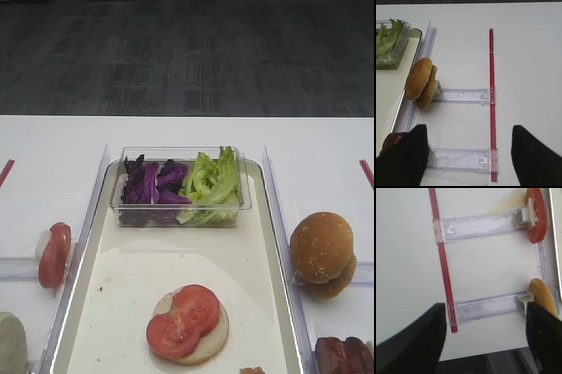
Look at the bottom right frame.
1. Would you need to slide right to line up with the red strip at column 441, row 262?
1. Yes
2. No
2. No
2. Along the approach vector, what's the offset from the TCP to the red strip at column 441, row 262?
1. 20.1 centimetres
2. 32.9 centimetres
1. 20.1 centimetres
